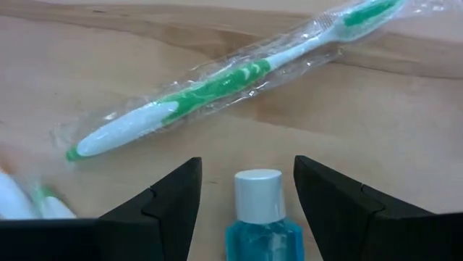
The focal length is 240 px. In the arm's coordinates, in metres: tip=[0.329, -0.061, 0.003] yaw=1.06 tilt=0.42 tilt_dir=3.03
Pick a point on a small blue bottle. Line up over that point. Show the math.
Small blue bottle: pixel (264, 235)
Going straight down, the gripper lands at: (252, 169)
Error right in the picture: about 0.005 m
Error up in the picture: about -0.028 m
Picture right, in the arm's axes = (cos(yaw), sin(yaw)) = (cos(1.06), sin(1.06)) = (0.489, 0.872)
Picture up, in the arm's axes = (-sin(yaw), cos(yaw)) = (-0.872, 0.489)
Move = error right * picture right + error up * picture up = 0.005 * (0.489, 0.872) + (-0.028) * (-0.872, 0.489) = (0.027, -0.009) m
Goal = tip + move = (0.329, -0.061) + (0.027, -0.009) = (0.356, -0.070) m
Distance to move = sqrt(0.027^2 + (-0.009)^2) = 0.028 m
Already lined up (within 0.02 m)? 0.028 >= 0.02, so no
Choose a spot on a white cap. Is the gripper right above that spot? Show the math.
White cap: pixel (261, 209)
Going straight down, the gripper lands at: (252, 169)
Error right in the picture: about 0.004 m
Error up in the picture: about -0.016 m
Picture right, in the arm's axes = (cos(yaw), sin(yaw)) = (cos(1.06), sin(1.06)) = (0.489, 0.872)
Picture up, in the arm's axes = (-sin(yaw), cos(yaw)) = (-0.872, 0.489)
Move = error right * picture right + error up * picture up = 0.004 * (0.489, 0.872) + (-0.016) * (-0.872, 0.489) = (0.016, -0.004) m
Goal = tip + move = (0.329, -0.061) + (0.016, -0.004) = (0.345, -0.065) m
Distance to move = sqrt(0.016^2 + (-0.004)^2) = 0.016 m
Lined up (within 0.02 m)? 0.016 < 0.02, so yes
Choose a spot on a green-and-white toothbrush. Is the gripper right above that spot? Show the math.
Green-and-white toothbrush: pixel (360, 20)
Going straight down, the gripper lands at: (252, 169)
Error right in the picture: about 0.048 m
Error up in the picture: about 0.067 m
Picture right, in the arm's axes = (cos(yaw), sin(yaw)) = (cos(1.06), sin(1.06)) = (0.489, 0.872)
Picture up, in the arm's axes = (-sin(yaw), cos(yaw)) = (-0.872, 0.489)
Move = error right * picture right + error up * picture up = 0.048 * (0.489, 0.872) + 0.067 * (-0.872, 0.489) = (-0.035, 0.075) m
Goal = tip + move = (0.329, -0.061) + (-0.035, 0.075) = (0.294, 0.014) m
Distance to move = sqrt((-0.035)^2 + 0.075^2) = 0.083 m
Lined up (within 0.02 m)? 0.083 >= 0.02, so no
